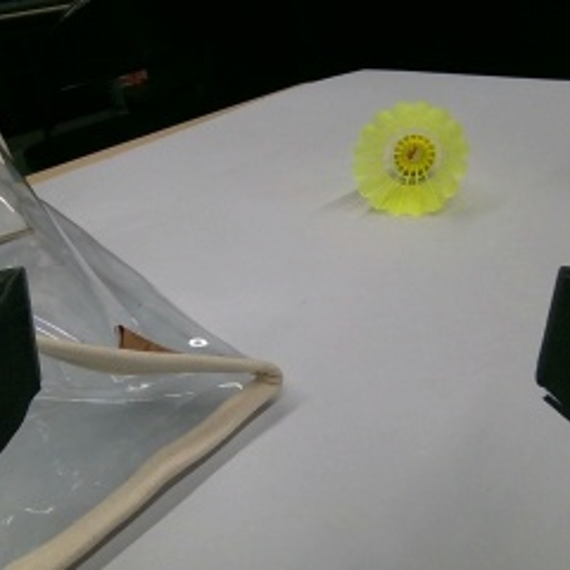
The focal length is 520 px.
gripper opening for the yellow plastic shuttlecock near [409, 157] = 2.5 inches
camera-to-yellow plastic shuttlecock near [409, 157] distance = 11.9 inches
